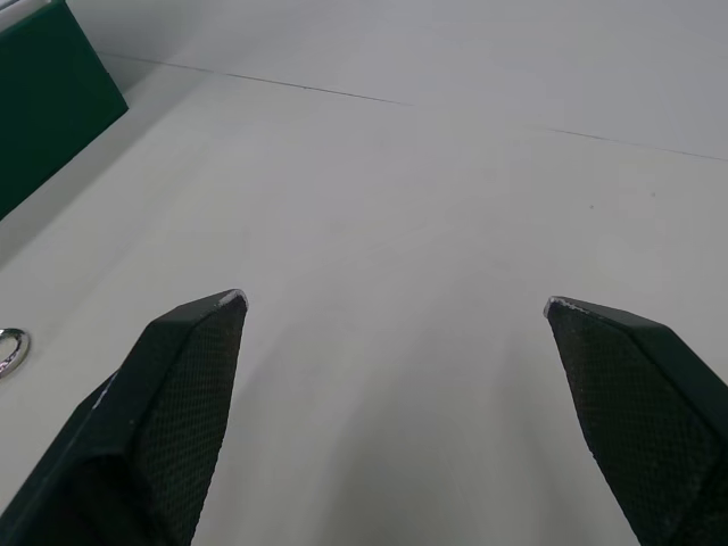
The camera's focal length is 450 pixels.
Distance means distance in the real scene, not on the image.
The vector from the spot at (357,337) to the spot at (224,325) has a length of 6 centimetres.
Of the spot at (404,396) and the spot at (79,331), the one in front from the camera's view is the spot at (404,396).
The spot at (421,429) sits 12 centimetres from the camera.
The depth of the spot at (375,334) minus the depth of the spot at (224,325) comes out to 5 centimetres.
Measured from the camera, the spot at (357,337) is 14 centimetres away.
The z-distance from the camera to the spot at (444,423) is 12 centimetres.
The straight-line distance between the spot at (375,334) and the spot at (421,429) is 3 centimetres.
